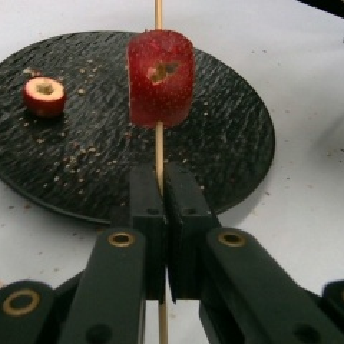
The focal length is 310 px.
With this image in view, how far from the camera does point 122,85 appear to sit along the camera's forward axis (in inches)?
10.01

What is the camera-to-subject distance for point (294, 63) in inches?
13.96

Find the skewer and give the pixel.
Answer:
(159, 152)

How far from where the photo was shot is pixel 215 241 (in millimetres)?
71

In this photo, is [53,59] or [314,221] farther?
[53,59]

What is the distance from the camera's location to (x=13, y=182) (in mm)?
155

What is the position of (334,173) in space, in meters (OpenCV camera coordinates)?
(0.118, 0.002, 0.248)

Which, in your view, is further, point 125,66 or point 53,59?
point 125,66

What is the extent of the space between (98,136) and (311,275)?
0.506ft

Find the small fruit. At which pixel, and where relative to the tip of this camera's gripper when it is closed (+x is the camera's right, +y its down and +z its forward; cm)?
(45,96), offset (-7.7, -5.8, 8.3)

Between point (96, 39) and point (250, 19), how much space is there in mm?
230

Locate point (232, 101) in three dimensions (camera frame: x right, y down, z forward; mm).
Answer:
(47, -56, 255)

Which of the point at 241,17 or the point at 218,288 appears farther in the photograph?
the point at 241,17

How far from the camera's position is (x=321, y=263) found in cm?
19.3

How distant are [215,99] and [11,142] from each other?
0.520ft

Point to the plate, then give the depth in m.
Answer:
(224, 152), 0.217 m

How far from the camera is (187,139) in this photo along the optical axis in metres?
0.225

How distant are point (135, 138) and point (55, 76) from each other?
88 millimetres

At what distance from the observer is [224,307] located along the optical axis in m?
0.069

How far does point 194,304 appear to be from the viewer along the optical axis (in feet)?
0.523
